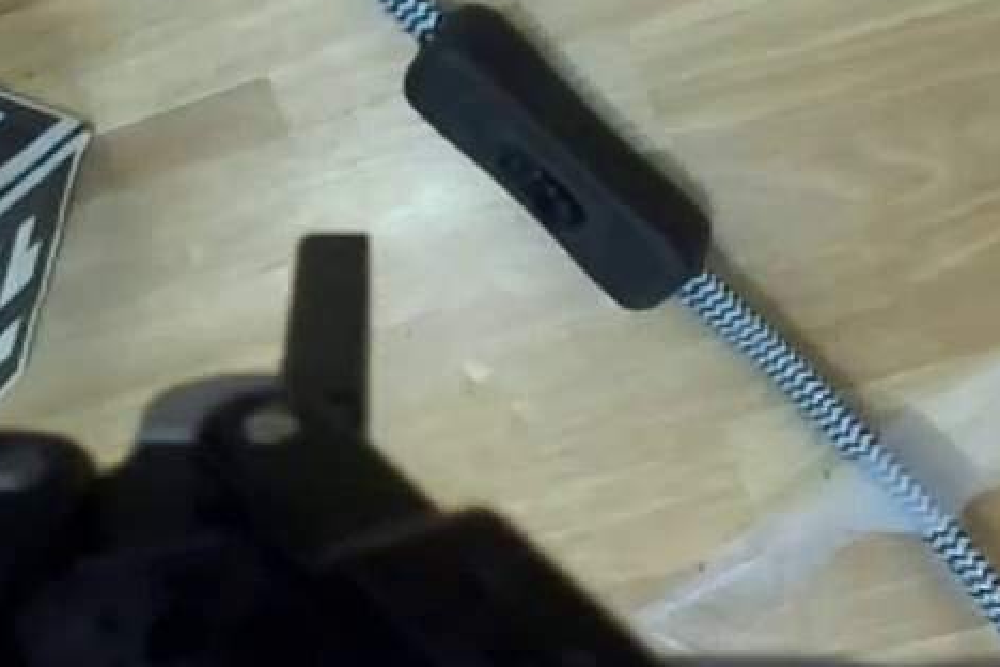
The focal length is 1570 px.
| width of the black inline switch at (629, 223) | 1.9cm |
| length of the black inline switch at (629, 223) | 5.8cm |
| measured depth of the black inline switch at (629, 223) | 25.5cm |
